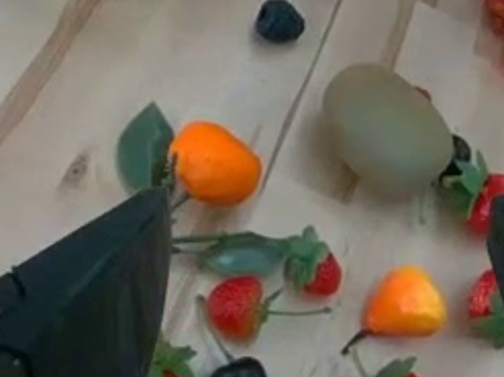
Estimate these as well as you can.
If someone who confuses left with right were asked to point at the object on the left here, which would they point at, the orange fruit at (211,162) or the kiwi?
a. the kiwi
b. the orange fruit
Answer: a.
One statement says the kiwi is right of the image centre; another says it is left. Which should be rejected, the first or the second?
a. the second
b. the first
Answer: a.
